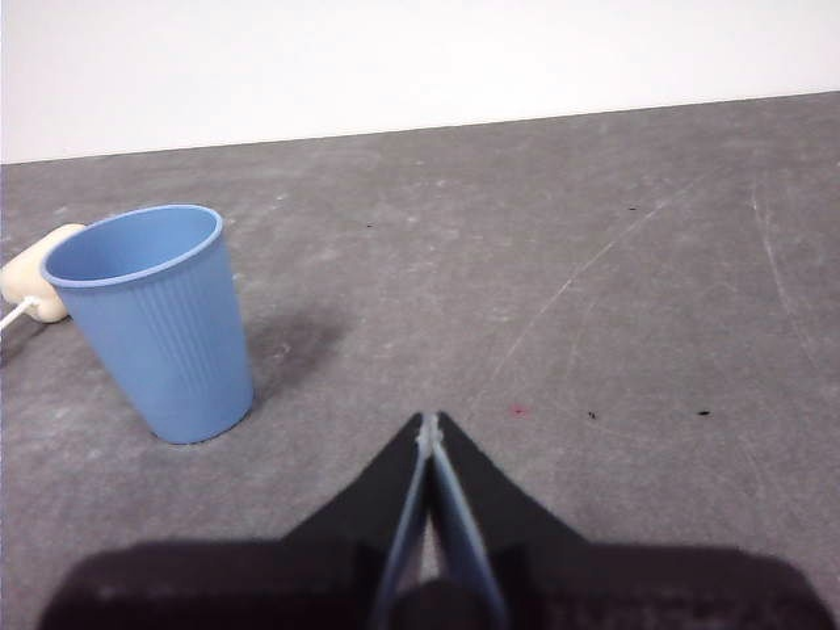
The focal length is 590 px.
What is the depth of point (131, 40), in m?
0.715
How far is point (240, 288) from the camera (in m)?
0.452
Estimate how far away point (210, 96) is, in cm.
74.5
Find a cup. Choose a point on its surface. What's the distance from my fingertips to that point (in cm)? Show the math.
Where the fingertips would meet: pixel (430, 427), depth ≈ 13.4 cm
Cup: pixel (141, 278), depth ≈ 24.0 cm
Forward = object depth - fingertip depth = 24.0 - 13.4 = 10.6 cm
Right of the fingertips ≈ -11.7 cm
Down from the fingertips ≈ -4.0 cm
Total distance = √(forward² + right² + down²) = √(10.6² + (-11.7)² + (-4.0)²) = 16.3 cm
